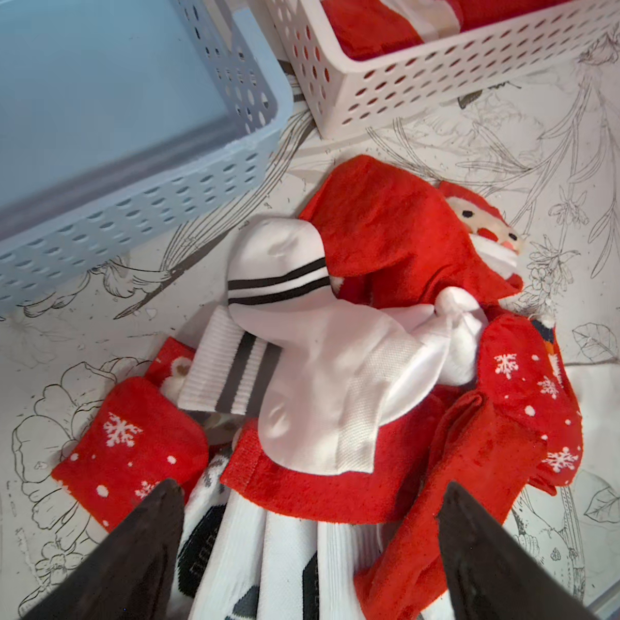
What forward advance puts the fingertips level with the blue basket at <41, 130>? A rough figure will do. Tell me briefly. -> Looks like 8 inches.
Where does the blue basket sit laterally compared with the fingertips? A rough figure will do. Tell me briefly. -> Looks like 7 inches to the left.
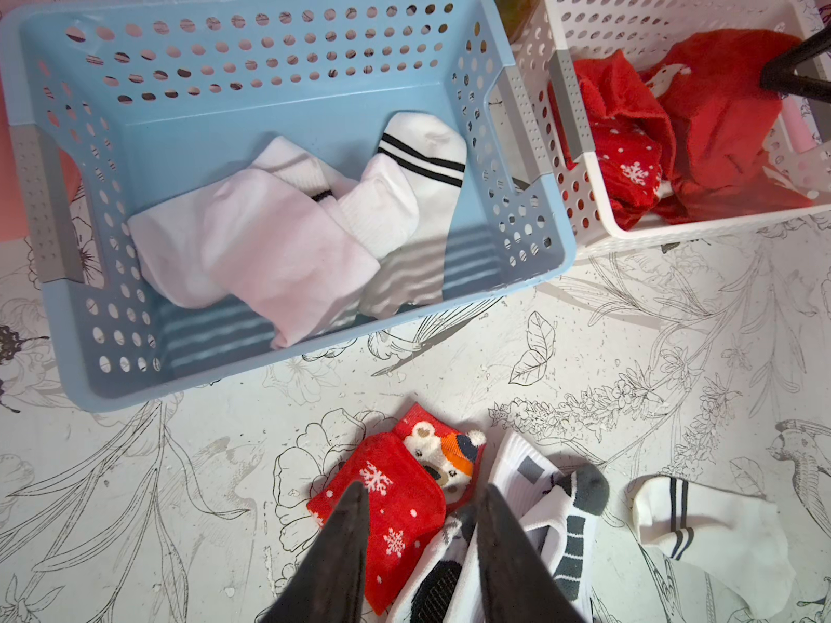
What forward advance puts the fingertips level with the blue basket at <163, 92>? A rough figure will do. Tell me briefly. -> Looks like 9 inches.
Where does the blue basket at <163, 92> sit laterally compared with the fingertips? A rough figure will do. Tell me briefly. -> Looks like 7 inches to the left.
